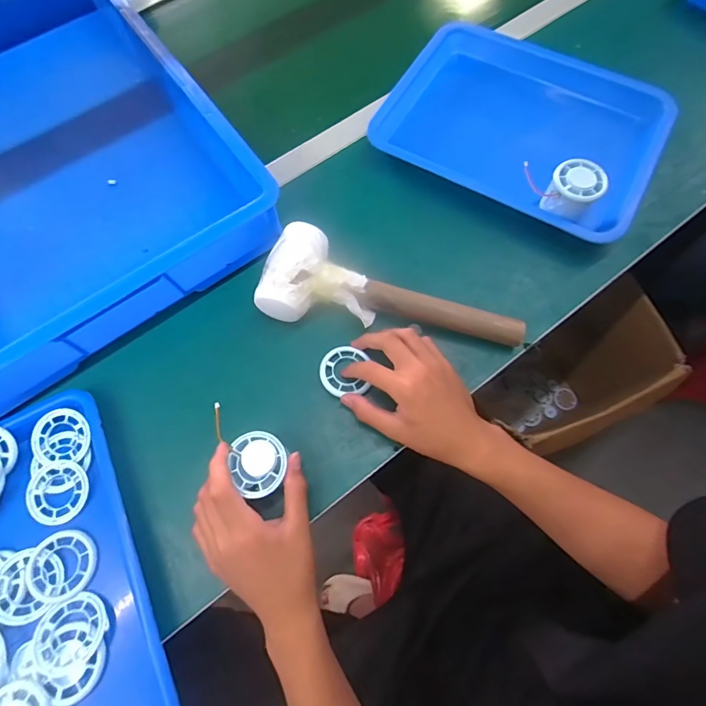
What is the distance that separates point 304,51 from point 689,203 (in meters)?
0.567

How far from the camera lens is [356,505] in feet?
3.737

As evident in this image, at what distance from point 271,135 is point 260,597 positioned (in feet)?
1.833

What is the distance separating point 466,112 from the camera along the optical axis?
679mm

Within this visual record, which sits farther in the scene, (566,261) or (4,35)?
(4,35)

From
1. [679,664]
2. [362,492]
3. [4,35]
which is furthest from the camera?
[362,492]

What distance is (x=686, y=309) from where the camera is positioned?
115.5cm

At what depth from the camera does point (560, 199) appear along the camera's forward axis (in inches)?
18.86

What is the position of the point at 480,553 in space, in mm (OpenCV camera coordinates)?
(155, 242, 566)

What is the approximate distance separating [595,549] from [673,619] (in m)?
0.109

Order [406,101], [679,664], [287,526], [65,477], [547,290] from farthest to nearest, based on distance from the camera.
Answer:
[406,101], [547,290], [65,477], [287,526], [679,664]

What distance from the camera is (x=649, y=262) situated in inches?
42.62

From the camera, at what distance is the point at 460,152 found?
2.436 ft

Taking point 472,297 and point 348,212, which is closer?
point 472,297

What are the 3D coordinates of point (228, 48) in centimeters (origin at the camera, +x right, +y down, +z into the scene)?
(-19.5, -47.4, 62.4)

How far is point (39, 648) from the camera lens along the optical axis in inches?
15.31

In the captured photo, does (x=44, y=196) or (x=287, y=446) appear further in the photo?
(x=44, y=196)

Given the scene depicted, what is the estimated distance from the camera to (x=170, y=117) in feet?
1.859

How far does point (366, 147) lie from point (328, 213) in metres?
0.095

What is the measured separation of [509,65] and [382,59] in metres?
0.184

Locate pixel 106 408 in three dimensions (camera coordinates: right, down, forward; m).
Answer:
(-0.258, 0.055, 0.455)

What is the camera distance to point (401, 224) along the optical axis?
0.517m

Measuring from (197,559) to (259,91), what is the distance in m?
0.605
